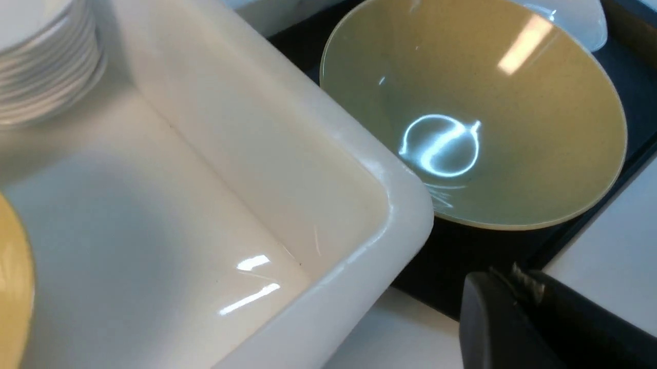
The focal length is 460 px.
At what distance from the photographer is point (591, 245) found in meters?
0.37

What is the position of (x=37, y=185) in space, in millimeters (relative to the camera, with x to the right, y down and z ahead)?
(-221, -4, 350)

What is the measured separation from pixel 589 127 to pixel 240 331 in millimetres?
291

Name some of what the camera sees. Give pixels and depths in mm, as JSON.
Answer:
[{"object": "large white bin", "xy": [400, 225], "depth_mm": 204}]

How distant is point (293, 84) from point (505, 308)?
0.582ft

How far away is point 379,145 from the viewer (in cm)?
22.9

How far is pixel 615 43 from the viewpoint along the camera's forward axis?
19.20 inches

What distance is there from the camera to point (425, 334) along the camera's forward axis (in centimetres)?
32.5

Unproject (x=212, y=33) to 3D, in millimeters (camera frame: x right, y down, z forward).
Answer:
(-66, -88, 261)

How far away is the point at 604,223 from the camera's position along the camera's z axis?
0.38 metres

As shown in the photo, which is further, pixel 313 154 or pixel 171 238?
pixel 171 238

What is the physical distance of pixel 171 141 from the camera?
38.0 cm

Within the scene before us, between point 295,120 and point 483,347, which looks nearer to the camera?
point 483,347

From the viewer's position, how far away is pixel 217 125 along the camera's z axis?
31.7 centimetres

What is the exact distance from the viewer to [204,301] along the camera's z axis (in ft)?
1.05

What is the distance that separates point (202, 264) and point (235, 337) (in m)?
0.06

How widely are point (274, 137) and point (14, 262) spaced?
0.15m

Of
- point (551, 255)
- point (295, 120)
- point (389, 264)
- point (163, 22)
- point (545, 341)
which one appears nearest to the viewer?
point (545, 341)
